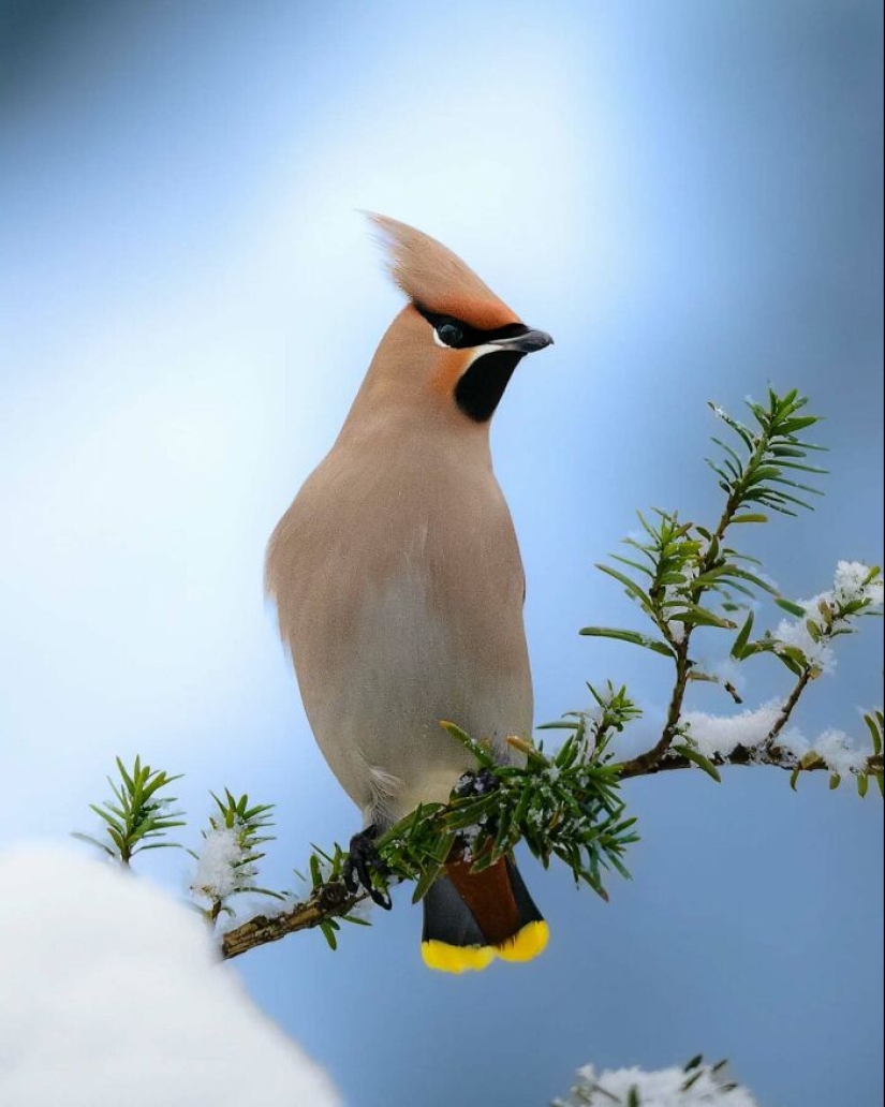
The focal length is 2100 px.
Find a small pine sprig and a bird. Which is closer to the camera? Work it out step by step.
Small pine sprig: at (704, 555), depth ≈ 45.8 cm
Bird: at (419, 585), depth ≈ 53.1 cm
Depths: 45.8 < 53.1
Answer: small pine sprig
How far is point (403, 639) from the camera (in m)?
0.53
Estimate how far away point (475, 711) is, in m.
0.54
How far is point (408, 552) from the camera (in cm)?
53.3
